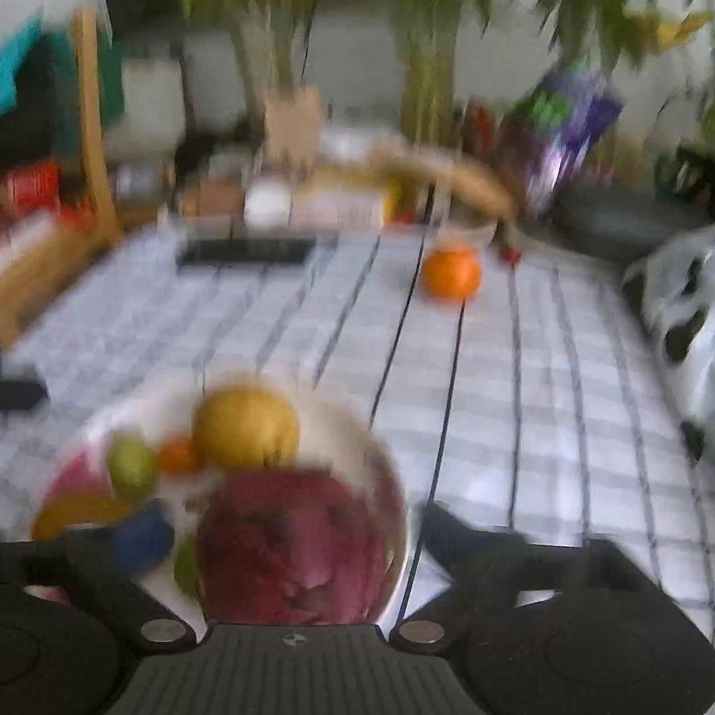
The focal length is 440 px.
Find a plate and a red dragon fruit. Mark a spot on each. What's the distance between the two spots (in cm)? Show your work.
Plate: pixel (388, 461), depth ≈ 21.4 cm
Red dragon fruit: pixel (294, 543), depth ≈ 13.4 cm
Difference across the image ≈ 4.9 cm
Depth difference = 21.4 − 13.4 = 8.0 cm
Total distance = √(difference across the image² + depth difference²) = √(4.9² + 8.0²) = 9.4 cm
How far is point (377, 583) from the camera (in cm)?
14.5
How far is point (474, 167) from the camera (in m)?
0.441
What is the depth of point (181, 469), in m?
0.245
